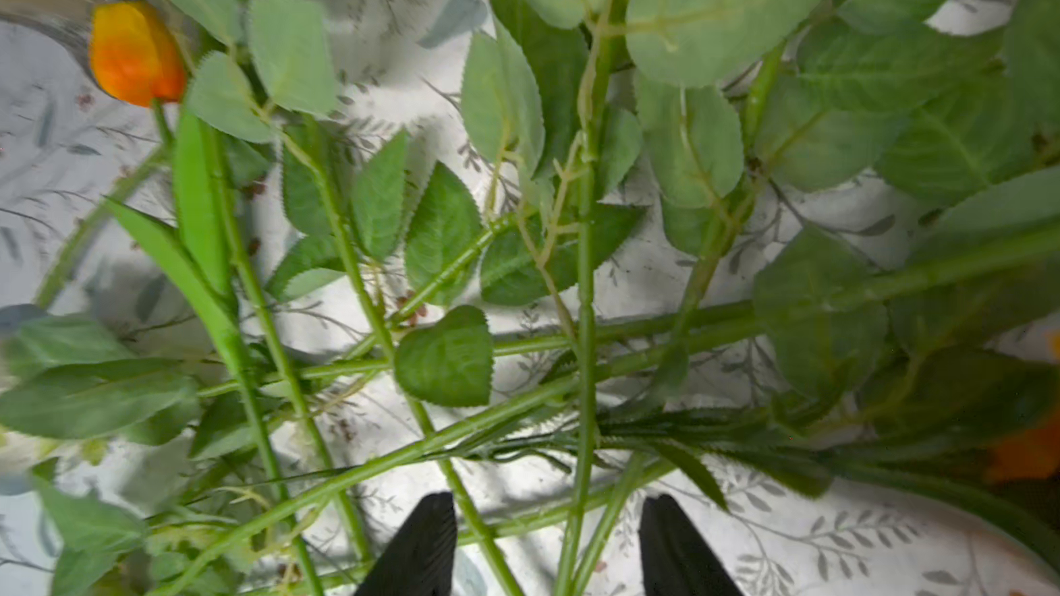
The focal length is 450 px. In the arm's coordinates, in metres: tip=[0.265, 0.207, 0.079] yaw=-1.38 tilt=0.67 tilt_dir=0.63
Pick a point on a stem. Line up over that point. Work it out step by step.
Stem: at (61, 271)
Spot straight below the gripper: (594, 467)
Offset right in the picture ≈ -0.305 m
Offset up in the picture ≈ 0.061 m
Picture right, in the arm's axes = (cos(yaw), sin(yaw)) = (cos(-1.38), sin(-1.38)) = (0.190, -0.982)
Picture up, in the arm's axes = (-sin(yaw), cos(yaw)) = (0.982, 0.190)
Move = offset right × picture right + offset up × picture up = -0.305 × (0.190, -0.982) + 0.061 × (0.982, 0.190) = (0.002, 0.311) m
Goal = tip + move = (0.265, 0.207) + (0.002, 0.311) = (0.267, 0.518) m
Length of the move = √(0.002² + 0.311²) = 0.311 m
Already lined up (within 0.02 m)? 0.311 ≥ 0.02, so no
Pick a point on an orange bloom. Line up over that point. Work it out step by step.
Orange bloom: at (137, 66)
Spot straight below the gripper: (594, 467)
Offset right in the picture ≈ -0.198 m
Offset up in the picture ≈ 0.138 m
Picture right, in the arm's axes = (cos(yaw), sin(yaw)) = (cos(-1.38), sin(-1.38)) = (0.190, -0.982)
Picture up, in the arm's axes = (-sin(yaw), cos(yaw)) = (0.982, 0.190)
Move = offset right × picture right + offset up × picture up = -0.198 × (0.190, -0.982) + 0.138 × (0.982, 0.190) = (0.098, 0.221) m
Goal = tip + move = (0.265, 0.207) + (0.098, 0.221) = (0.363, 0.428) m
Length of the move = √(0.098² + 0.221²) = 0.242 m
Already lined up (within 0.02 m)? 0.242 ≥ 0.02, so no
